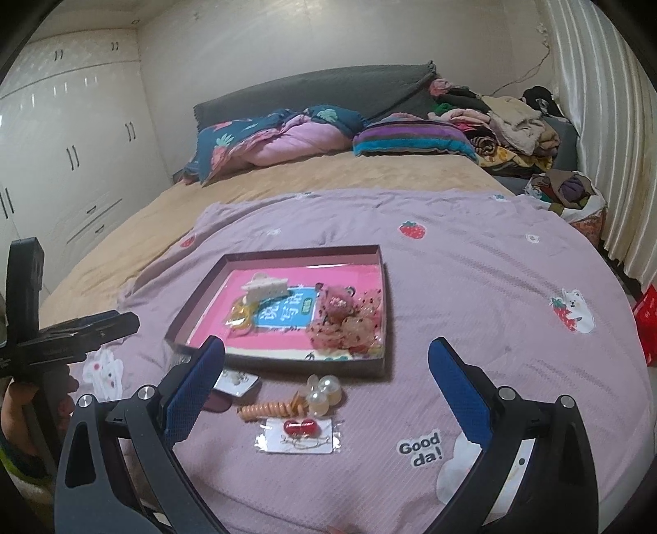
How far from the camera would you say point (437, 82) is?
56.3 in
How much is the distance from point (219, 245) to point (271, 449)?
19.1 in
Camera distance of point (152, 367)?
11.9 in
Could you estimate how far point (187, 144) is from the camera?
86.3 in
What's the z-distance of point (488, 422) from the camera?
2.2 in
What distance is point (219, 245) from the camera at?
22.5 in
